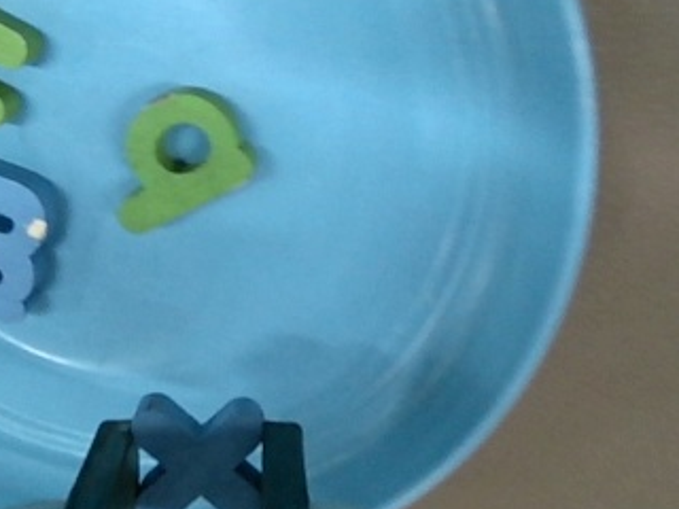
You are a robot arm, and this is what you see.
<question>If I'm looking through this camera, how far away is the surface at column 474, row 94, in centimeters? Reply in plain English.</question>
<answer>The surface at column 474, row 94 lies at roughly 16.1 cm from the camera.</answer>
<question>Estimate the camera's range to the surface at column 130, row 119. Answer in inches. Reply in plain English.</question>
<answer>The z-distance from the camera to the surface at column 130, row 119 is 6.8 in.</answer>
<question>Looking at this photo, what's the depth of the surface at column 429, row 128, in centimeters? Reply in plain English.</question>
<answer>From where the picture was taken, the surface at column 429, row 128 is about 16.9 cm away.</answer>
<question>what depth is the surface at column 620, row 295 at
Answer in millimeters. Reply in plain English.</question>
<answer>In camera coordinates, the surface at column 620, row 295 has a depth of 189 mm.</answer>
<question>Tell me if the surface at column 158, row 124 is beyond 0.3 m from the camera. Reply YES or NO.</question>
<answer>NO</answer>
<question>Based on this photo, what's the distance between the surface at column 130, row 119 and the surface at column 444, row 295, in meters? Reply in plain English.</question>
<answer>The direct distance between the surface at column 130, row 119 and the surface at column 444, row 295 works out to 0.077 m.</answer>
